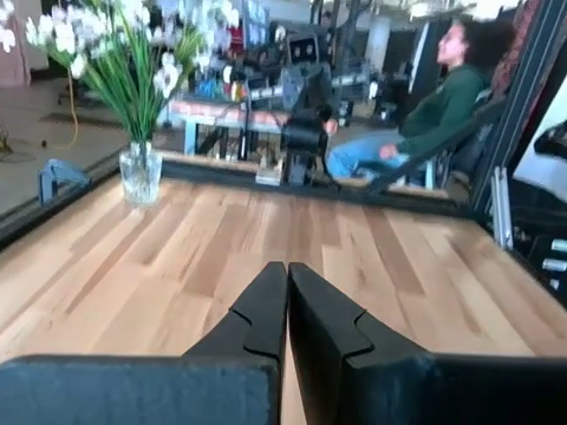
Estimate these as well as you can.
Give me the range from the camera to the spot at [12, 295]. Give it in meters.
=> around 0.387 m
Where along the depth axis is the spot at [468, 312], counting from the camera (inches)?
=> around 19.3 in
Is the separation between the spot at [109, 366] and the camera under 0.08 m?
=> yes
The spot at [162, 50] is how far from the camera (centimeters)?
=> around 54.1 cm
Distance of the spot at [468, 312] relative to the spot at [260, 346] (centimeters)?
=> around 49.9 cm
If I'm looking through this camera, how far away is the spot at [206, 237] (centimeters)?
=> around 56.9 cm
